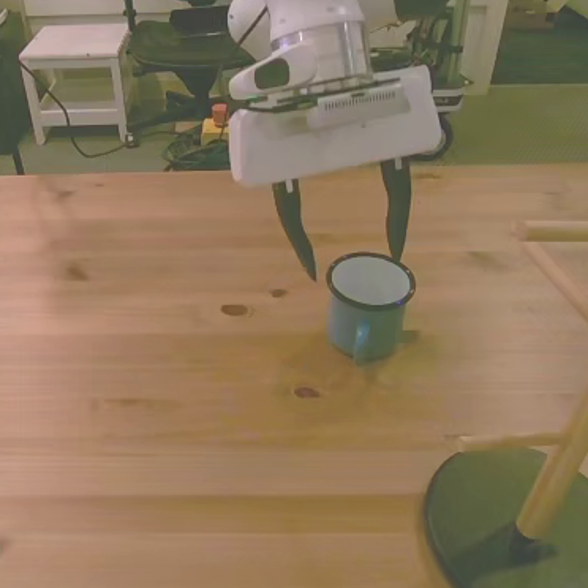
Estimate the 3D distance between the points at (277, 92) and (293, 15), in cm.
6.8
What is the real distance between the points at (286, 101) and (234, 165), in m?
0.073
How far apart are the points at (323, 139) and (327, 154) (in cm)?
1.4
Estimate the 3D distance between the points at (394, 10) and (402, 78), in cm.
7.7
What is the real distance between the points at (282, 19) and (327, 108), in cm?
8.9
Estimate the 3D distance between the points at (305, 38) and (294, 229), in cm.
17.2
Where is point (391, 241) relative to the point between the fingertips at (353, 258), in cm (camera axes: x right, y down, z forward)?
3.8, -1.7, 0.3
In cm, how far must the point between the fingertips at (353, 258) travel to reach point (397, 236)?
4.7
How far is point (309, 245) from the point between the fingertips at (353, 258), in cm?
5.2
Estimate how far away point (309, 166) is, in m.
0.567
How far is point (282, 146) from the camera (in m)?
0.560
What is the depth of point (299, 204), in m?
0.575
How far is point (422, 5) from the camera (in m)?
0.589
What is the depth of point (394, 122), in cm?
57.5
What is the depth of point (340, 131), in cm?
56.8
